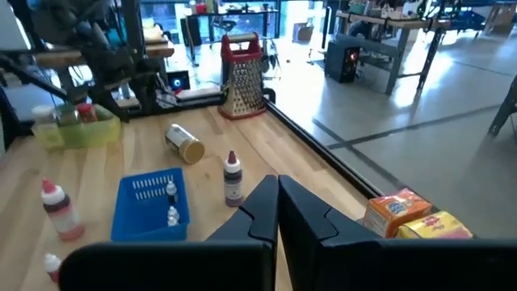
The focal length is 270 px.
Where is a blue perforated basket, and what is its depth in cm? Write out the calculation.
Location: (139, 225)
Opposite edges: (116, 204), (187, 204)
Apparent size = 187 - 116 = 71 px
Actual size ≈ 11.7 cm
Distance from the camera = focal length × actual size / apparent size = 270 × 11.7 / 71 = 44.5 cm
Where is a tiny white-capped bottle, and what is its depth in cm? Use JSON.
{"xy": [171, 190], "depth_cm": 48.6}
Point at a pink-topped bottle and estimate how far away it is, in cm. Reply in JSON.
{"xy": [58, 206], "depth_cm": 40.4}
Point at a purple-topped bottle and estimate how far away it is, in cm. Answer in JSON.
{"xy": [232, 164], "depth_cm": 46.4}
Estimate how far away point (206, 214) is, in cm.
49.4
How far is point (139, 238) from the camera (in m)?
0.385
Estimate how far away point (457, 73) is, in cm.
398.4
